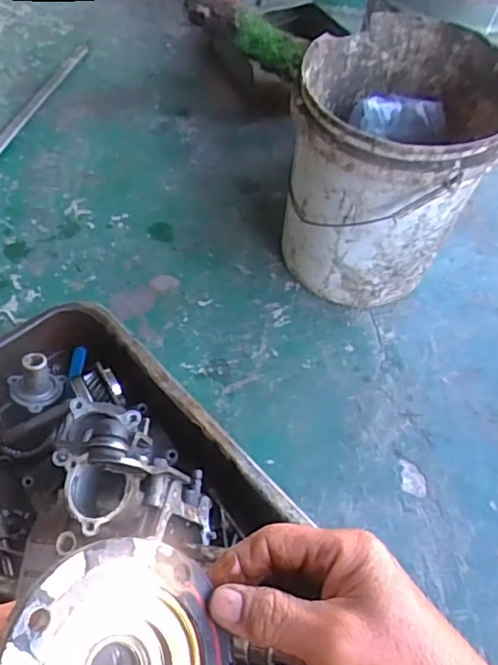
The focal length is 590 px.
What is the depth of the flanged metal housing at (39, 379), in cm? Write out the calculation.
Edge pixels: (22, 357), (57, 400)
Actual size ~ 7.9 cm
Size in the image = sqrt((57 - 22)**2 + (400 - 357)**2) = 55 px
Depth = focal length * actual size / size in the image = 590 * 7.9 / 55 = 84.7 cm
